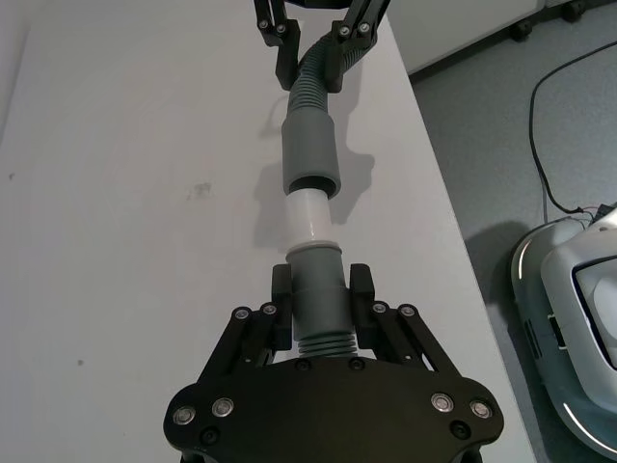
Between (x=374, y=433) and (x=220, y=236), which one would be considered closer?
(x=374, y=433)

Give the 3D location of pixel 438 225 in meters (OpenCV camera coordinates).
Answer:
(0.093, -0.006, 0.271)

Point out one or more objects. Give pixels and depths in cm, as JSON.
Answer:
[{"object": "cuff", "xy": [310, 151], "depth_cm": 18.5}]

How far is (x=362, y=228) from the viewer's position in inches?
11.11

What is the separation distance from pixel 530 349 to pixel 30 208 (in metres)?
0.871

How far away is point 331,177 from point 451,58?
1.109 metres

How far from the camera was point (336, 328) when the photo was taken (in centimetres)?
16.3

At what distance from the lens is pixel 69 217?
391 millimetres

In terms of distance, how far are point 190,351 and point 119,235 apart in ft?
0.466

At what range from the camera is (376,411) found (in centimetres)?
11.0

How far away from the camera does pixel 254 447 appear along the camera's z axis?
10.0 cm

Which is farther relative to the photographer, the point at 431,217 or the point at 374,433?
the point at 431,217

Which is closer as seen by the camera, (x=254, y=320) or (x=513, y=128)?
(x=254, y=320)

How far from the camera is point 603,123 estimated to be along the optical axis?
0.907m

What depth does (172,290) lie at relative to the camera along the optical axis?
316mm

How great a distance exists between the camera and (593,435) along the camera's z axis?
0.684 metres

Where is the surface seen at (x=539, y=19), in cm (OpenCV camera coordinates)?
(66.3, -60.9, 107.3)

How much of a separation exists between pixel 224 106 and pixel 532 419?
32.51 inches
